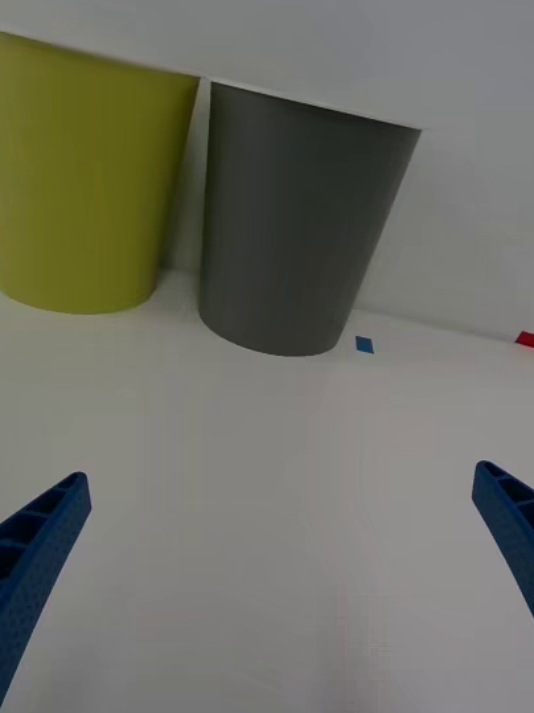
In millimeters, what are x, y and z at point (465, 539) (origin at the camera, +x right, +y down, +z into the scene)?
(129, 118, 336)

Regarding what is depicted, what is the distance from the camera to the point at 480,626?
0.280 meters

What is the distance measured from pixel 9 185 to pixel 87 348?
15.1 centimetres

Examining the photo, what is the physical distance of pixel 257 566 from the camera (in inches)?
11.28

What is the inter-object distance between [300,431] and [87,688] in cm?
22.5

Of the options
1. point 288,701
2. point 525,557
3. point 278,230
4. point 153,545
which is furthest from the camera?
point 278,230

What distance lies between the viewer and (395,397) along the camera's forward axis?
484 mm

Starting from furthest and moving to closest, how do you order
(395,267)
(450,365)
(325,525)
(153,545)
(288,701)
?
(395,267)
(450,365)
(325,525)
(153,545)
(288,701)

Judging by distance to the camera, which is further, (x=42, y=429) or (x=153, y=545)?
(x=42, y=429)

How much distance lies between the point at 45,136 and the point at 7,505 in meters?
0.280

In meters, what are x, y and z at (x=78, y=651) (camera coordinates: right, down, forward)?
(-0.081, 0.127, 0.230)

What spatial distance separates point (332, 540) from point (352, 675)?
79 mm

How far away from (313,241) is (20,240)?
25.9 cm

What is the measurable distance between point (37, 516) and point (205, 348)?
36.2cm

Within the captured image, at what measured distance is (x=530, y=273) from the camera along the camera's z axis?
630mm

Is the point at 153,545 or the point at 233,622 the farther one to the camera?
the point at 153,545

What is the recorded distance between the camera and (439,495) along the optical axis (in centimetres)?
37.0

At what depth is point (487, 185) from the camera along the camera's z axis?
580 millimetres

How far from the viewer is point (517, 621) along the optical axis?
0.942ft

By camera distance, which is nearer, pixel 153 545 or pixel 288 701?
pixel 288 701

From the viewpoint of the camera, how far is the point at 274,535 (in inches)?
12.14

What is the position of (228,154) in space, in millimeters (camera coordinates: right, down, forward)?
(-33, -172, 432)

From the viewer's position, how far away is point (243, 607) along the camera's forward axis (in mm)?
263
